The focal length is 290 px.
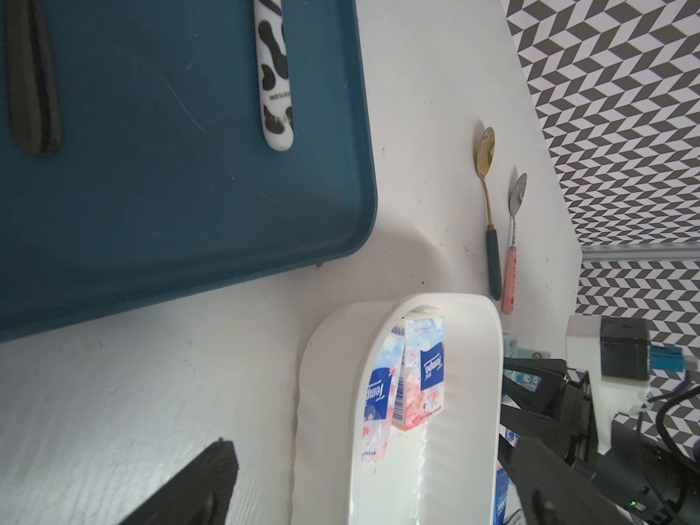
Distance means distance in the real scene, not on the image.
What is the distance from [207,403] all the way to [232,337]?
0.03 metres

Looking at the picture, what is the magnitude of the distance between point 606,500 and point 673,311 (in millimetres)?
913

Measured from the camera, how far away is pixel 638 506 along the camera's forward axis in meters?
0.20

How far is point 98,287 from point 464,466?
0.921 ft

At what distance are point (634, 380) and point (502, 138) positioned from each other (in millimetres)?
300

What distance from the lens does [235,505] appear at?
154 millimetres

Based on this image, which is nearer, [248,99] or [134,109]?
[134,109]

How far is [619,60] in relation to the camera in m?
0.40

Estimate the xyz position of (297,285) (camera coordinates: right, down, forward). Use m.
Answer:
(-0.031, 0.014, 0.179)

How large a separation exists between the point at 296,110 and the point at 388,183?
9.0 cm

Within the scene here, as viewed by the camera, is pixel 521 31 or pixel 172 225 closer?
pixel 172 225

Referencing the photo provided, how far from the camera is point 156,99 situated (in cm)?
12.9

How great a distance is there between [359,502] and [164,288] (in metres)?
0.21

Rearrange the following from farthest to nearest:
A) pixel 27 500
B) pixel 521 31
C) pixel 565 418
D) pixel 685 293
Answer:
pixel 685 293, pixel 521 31, pixel 565 418, pixel 27 500

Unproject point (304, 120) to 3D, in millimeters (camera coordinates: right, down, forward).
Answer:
(-26, -77, 177)

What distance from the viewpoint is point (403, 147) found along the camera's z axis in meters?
0.25

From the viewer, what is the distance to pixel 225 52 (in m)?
0.15

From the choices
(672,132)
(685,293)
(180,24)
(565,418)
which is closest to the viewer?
(180,24)

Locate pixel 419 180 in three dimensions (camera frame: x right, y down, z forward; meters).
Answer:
(0.063, -0.068, 0.264)

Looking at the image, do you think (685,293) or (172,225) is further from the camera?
(685,293)

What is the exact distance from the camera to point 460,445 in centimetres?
24.8

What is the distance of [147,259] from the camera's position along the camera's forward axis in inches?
4.96

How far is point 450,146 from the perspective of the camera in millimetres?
298
